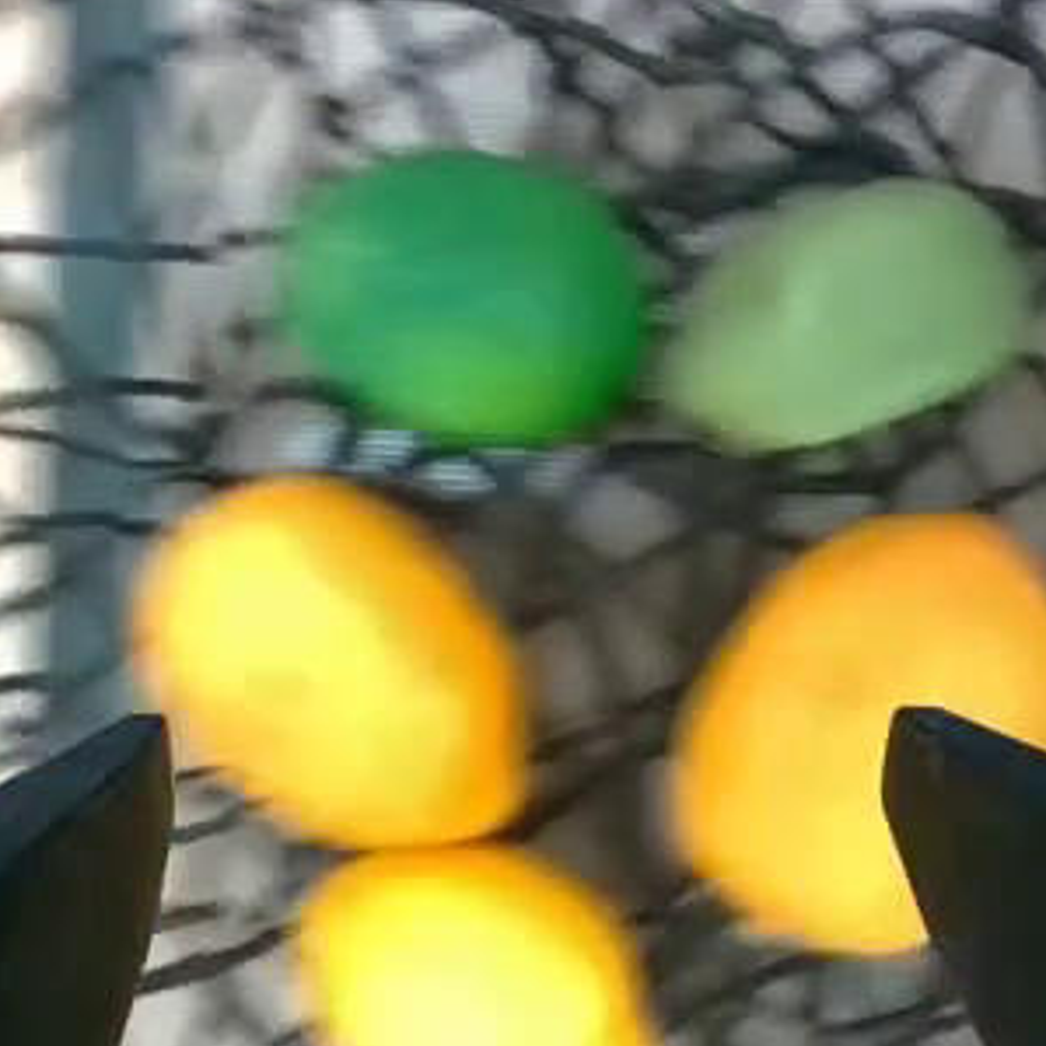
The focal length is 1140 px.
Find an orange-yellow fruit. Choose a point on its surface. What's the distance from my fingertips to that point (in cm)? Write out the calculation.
Where the fingertips would meet: pixel (529, 767), depth ≈ 11.0 cm
Orange-yellow fruit: pixel (323, 648), depth ≈ 19.1 cm
Ahead = object depth - fingertip depth = 19.1 - 11.0 = 8.1 cm
Right of the fingertips ≈ -2.7 cm
Down from the fingertips ≈ -0.6 cm
Total distance = √(ahead² + right² + down²) = √(8.1² + (-2.7)² + (-0.6)²) = 8.6 cm
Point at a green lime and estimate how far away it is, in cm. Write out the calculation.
Position in the image: (463, 299)
Opposite edges: (285, 297), (641, 297)
Span in pixels = 641 - 285 = 356 px
Actual span ≈ 6.1 cm
Depth = focal length × actual span / span in pixels = 1140 × 6.1 / 356 = 19.5 cm
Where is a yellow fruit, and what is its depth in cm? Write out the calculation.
Position in the image: (914, 613)
Opposite edges: (741, 911), (1004, 532)
Span in pixels = √((1004 - 741)² + (911 - 532)²) = 461 px
Actual span ≈ 7.6 cm
Depth = focal length × actual span / span in pixels = 1140 × 7.6 / 461 = 18.8 cm
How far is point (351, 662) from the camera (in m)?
0.19
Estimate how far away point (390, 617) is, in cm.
19.3
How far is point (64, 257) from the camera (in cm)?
25.9
